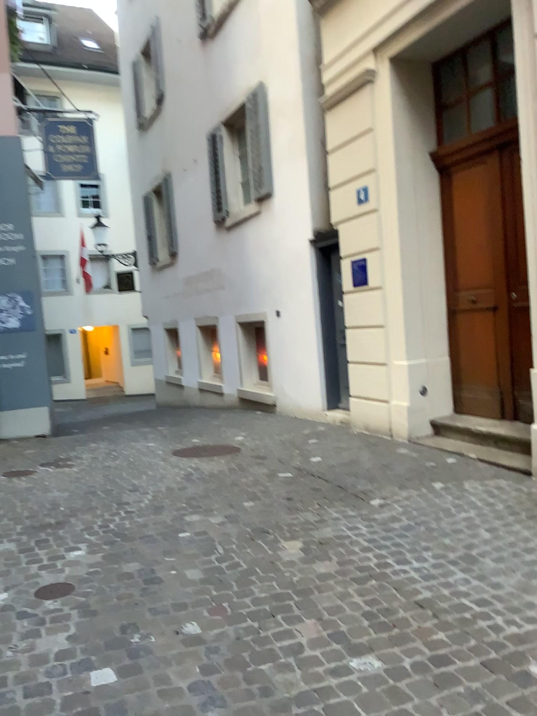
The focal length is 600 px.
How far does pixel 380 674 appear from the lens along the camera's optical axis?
213cm

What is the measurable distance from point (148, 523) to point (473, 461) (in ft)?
8.67

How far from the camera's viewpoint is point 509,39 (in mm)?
4254

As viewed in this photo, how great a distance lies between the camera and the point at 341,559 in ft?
10.3

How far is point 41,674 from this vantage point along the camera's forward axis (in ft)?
7.10

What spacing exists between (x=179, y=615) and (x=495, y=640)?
1.29 m

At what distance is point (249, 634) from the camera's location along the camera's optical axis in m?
2.40

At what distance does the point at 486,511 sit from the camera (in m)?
3.76

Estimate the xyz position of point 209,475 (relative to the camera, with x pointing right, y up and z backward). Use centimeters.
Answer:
(-47, -103, -488)

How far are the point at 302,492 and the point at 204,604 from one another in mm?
1743

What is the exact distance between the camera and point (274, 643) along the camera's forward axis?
2340 millimetres

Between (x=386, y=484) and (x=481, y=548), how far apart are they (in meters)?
1.22

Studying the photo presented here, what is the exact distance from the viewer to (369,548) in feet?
10.7

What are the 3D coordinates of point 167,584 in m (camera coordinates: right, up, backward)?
(-0.48, -1.12, -2.86)

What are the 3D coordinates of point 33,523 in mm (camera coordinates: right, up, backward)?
(-1463, -1082, -3729)

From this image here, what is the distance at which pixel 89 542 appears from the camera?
339cm
